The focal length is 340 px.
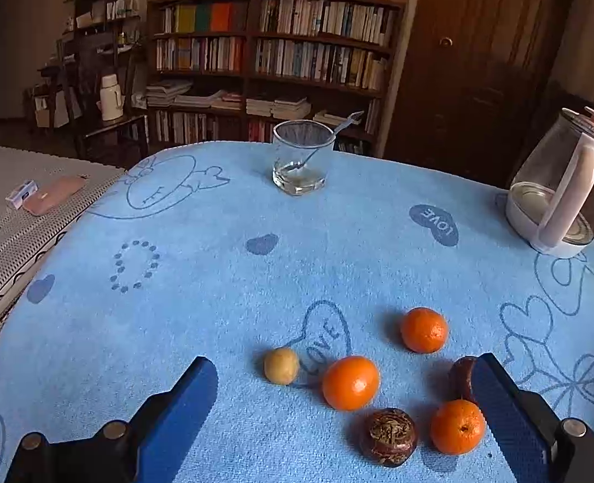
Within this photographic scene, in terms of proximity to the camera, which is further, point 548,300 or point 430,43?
point 430,43

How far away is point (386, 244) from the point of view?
1.155 ft

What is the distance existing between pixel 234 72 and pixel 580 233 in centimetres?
198.6

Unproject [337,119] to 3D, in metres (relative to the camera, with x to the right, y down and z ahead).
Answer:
(0.221, -0.710, 1.862)

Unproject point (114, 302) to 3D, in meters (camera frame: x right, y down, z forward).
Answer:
(-0.162, 0.050, 0.262)

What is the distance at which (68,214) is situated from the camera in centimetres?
89.9

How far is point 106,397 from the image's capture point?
19.9 cm

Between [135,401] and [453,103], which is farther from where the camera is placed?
[453,103]

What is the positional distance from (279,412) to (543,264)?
1.196ft

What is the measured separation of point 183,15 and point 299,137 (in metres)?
2.048

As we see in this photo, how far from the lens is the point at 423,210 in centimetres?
41.2

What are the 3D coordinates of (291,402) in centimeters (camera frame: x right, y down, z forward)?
(-0.7, 11.2, 21.7)

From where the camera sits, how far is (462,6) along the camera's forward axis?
52.90 inches

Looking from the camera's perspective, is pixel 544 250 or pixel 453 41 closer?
pixel 544 250

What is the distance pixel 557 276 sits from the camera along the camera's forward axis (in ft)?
1.070

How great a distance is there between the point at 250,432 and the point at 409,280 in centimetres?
20.5

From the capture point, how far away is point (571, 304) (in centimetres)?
29.1

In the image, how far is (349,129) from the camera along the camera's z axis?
1.825 m

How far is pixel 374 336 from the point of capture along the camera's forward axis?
26.4cm

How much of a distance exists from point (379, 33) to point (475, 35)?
0.548 m

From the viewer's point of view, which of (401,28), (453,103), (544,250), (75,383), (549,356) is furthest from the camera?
(453,103)

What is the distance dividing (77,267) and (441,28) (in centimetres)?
195.8

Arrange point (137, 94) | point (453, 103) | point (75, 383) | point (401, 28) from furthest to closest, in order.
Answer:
point (137, 94) → point (453, 103) → point (401, 28) → point (75, 383)
